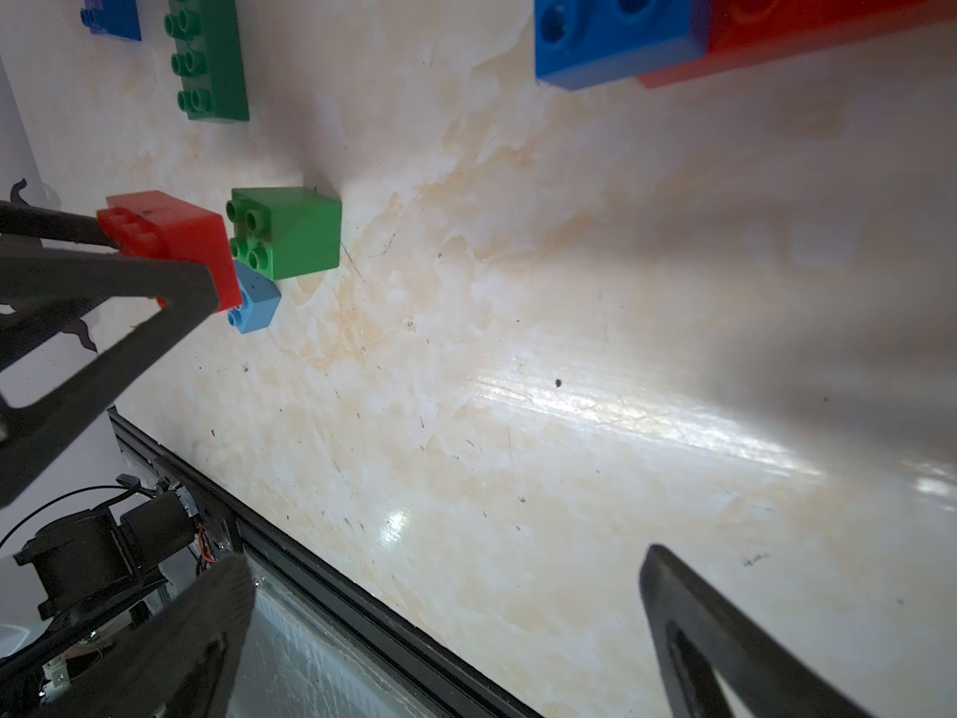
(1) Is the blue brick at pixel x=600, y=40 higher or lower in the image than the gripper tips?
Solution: higher
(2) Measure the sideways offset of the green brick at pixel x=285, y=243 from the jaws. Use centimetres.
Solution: 7.5 centimetres left
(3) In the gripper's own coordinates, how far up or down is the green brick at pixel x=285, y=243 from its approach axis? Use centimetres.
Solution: 4.6 centimetres up
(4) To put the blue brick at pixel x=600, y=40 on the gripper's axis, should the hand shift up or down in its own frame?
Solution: up
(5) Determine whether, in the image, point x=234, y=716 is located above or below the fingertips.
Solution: below
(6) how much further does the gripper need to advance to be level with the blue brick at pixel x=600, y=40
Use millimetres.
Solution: 40 millimetres
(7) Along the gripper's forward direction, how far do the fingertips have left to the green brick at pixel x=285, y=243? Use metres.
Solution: 0.121 metres
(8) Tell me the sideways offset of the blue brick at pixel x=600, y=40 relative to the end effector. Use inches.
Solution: 1.2 inches right
